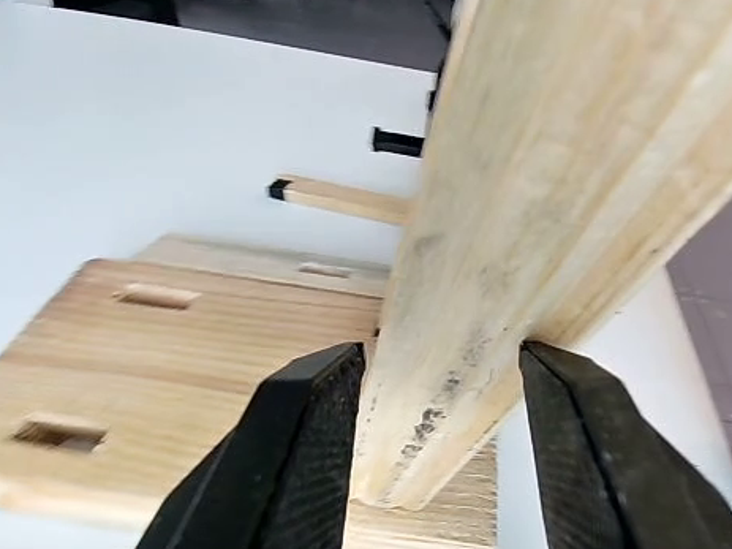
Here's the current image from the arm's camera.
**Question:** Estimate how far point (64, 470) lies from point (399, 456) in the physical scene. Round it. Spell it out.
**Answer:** Fourteen centimetres.

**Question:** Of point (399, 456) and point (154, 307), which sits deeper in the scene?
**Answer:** Point (154, 307).

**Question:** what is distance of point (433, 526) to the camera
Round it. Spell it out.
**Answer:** Eighteen centimetres.

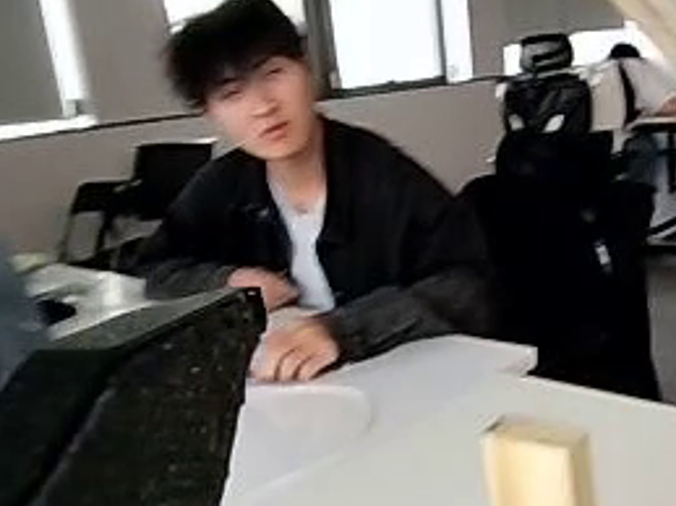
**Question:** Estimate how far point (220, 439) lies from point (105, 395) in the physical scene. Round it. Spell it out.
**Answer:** Two centimetres.

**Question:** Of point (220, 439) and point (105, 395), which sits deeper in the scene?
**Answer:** Point (220, 439).

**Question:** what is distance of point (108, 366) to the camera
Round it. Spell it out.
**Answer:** Seven centimetres.

